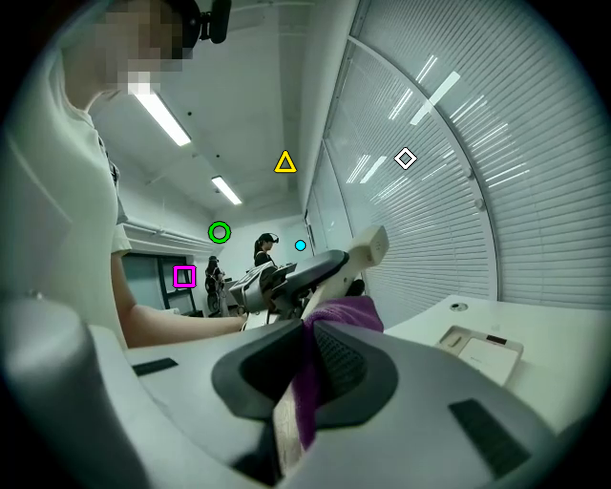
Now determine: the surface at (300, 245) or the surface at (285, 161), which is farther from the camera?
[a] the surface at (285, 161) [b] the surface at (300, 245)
b
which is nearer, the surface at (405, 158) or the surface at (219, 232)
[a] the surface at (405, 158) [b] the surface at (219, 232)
a
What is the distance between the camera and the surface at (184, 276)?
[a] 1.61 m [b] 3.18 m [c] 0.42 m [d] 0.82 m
b
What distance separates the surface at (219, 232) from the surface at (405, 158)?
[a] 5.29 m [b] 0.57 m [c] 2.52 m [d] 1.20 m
a
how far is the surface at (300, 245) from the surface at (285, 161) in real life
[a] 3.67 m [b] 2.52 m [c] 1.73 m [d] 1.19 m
b
